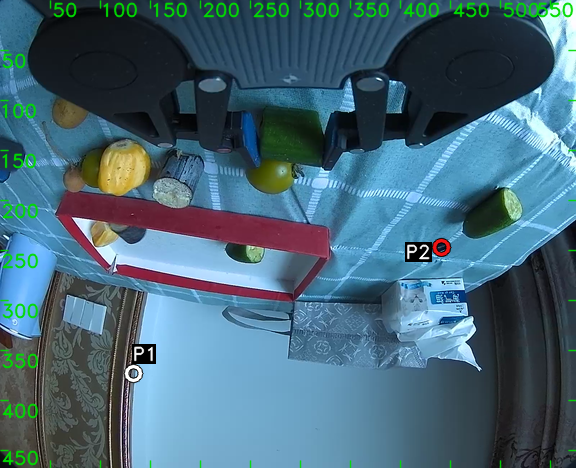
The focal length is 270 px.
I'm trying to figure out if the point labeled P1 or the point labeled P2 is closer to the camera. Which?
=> the point labeled P2
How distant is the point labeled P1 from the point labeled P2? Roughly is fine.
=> 775 mm
